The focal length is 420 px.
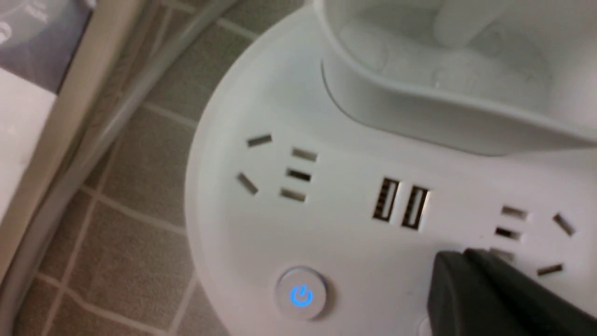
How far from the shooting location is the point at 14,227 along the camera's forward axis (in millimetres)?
134

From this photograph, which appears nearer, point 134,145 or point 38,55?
point 38,55

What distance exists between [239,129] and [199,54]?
4.5 cm

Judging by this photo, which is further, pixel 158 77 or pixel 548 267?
pixel 158 77

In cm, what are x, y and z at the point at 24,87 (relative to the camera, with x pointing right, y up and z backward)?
(-8.2, 2.5, -12.6)

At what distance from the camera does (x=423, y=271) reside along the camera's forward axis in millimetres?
128

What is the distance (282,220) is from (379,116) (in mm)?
42

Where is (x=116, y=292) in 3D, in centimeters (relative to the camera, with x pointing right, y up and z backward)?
(-7.0, -4.6, -16.3)

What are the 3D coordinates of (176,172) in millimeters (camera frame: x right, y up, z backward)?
(-46, 0, -160)

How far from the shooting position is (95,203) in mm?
162

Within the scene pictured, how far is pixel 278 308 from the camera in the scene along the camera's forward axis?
13.0cm

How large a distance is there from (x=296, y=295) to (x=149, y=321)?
0.070 m

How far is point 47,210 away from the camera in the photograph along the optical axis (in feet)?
0.476

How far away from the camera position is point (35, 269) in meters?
0.165

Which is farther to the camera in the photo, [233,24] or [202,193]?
[233,24]

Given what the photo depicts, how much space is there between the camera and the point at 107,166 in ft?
0.529

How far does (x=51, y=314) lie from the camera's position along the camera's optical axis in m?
0.165

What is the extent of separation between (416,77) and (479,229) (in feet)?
0.161

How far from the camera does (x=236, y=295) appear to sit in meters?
0.133

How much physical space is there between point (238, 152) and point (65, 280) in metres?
0.093

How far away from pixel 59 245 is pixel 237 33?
106mm
